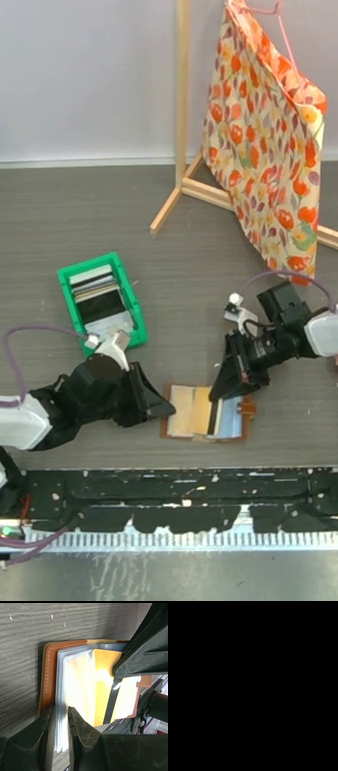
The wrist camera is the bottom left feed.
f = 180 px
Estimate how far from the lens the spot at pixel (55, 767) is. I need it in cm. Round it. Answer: 19
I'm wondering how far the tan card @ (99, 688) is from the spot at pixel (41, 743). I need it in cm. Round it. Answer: 12
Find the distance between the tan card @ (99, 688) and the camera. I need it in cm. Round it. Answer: 18
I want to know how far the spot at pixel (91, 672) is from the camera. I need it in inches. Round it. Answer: 7
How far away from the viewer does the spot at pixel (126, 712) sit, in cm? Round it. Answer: 23
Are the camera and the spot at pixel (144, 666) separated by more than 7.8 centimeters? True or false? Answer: true
